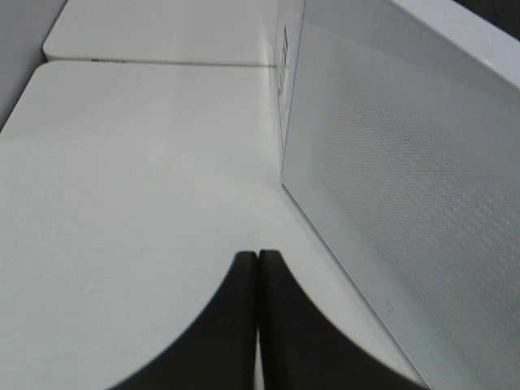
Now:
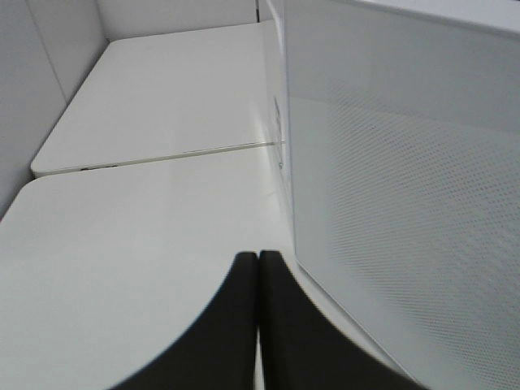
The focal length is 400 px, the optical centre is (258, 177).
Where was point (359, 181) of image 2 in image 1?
[347, 132]
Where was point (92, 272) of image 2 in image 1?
[106, 160]
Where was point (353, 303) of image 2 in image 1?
[320, 219]
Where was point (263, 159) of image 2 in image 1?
[264, 81]
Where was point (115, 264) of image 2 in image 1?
[126, 157]
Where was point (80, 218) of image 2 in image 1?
[93, 109]
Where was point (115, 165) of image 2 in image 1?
[124, 61]
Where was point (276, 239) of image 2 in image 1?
[267, 158]
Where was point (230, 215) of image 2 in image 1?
[229, 130]
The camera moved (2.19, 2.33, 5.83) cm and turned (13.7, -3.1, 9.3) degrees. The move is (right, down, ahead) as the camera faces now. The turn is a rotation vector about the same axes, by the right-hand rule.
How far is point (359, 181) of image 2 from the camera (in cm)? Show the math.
In image 1: (347, 132)
Lens distortion: small
Corrected for the turn = (347, 132) rotated by (-13.7, 3.1, -9.3) degrees = (369, 212)
Parallax in y = 212 - 181 = 31 px
Pixels from centre = 212 - 177 = 35 px
Depth = (focal length × move down - pixels from centre × move ahead) / parallax = (400 × 2.33 - 35 × 5.83) / 31 = (932 - 204.05) / 31 = 727.95 / 31 = 23.5 cm
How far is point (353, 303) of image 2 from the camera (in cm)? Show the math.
In image 1: (320, 219)
Lens distortion: small
Corrected for the turn = (320, 219) rotated by (-13.7, 3.1, -9.3) degrees = (361, 307)
Parallax in x = 361 - 353 = 8 px, too small to triangulate
Estimated depth ≈ 30.5 cm
